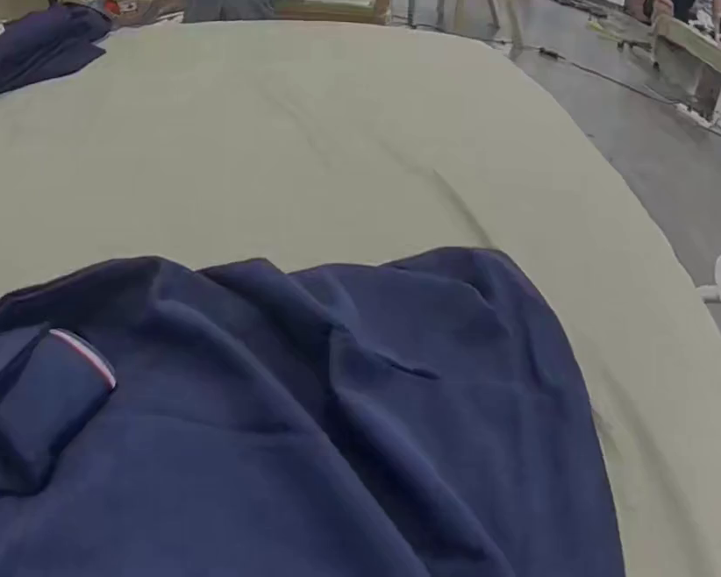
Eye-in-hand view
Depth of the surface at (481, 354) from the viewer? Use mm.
Close to 292 mm.
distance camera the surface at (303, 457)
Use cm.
It's 21.8 cm away.
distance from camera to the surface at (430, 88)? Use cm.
It's roughly 66.8 cm from the lens.
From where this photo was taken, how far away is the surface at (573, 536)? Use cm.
Around 22.0 cm.
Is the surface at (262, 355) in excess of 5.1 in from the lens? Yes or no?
Yes
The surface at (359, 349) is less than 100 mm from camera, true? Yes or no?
No
